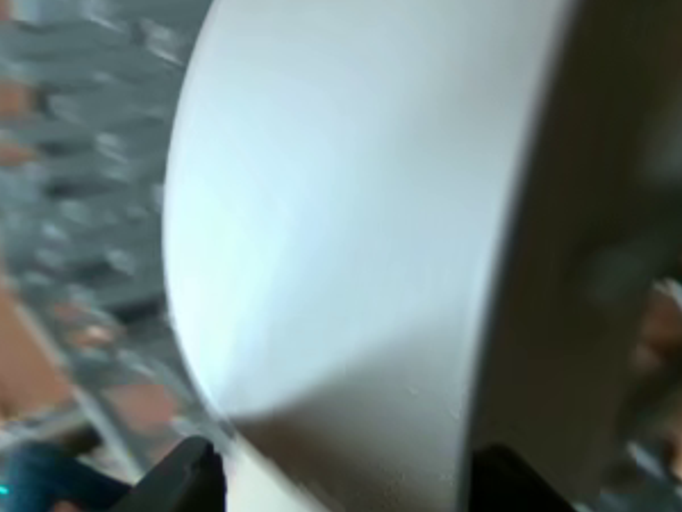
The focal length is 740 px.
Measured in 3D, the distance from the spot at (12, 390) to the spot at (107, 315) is 11 inches.
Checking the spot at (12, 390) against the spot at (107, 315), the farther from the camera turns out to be the spot at (12, 390).
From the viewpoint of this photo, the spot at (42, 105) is 19 inches away.
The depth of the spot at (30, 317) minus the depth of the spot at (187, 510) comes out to 15 inches.
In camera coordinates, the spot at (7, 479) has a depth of 75 inches.
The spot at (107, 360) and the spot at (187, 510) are 14 inches apart.
